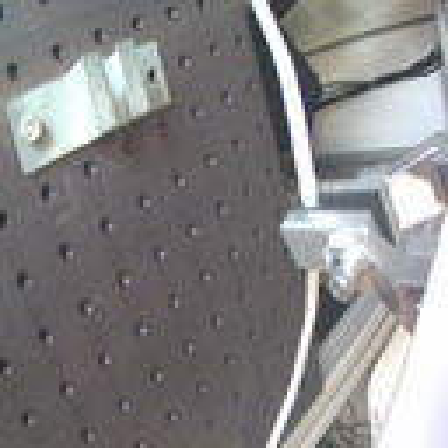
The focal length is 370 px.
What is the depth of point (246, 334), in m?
0.259
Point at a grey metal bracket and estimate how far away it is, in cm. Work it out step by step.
Position in the image: (50, 120)
Edge pixels: (72, 70), (104, 136)
Size in pixels = sqrt((104 - 72)^2 + (136 - 70)^2) = 73 px
Actual size: about 3.5 cm
Distance from the camera = focal length * actual size / size in pixels = 370 * 3.5 / 73 = 17.7 cm
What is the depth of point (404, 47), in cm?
74.0
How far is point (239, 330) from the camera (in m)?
0.255
